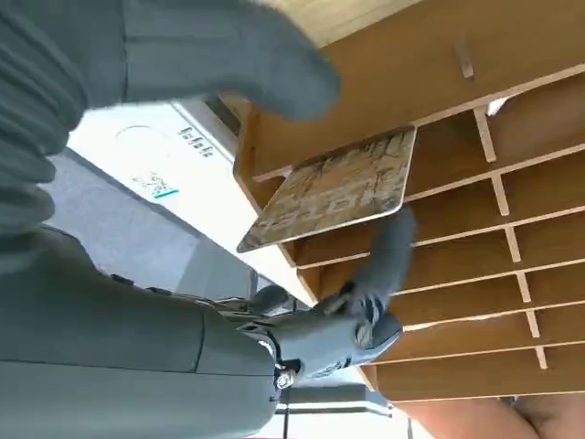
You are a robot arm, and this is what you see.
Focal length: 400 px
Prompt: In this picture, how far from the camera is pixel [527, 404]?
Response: 56.7 centimeters

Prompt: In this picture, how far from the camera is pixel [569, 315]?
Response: 18.5 centimeters

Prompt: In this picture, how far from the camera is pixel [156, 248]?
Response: 206.8 centimeters

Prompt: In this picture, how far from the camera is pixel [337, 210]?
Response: 11.3 centimeters

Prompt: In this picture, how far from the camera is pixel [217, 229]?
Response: 34.9 centimeters

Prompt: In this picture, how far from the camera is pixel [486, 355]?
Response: 22.1 centimeters

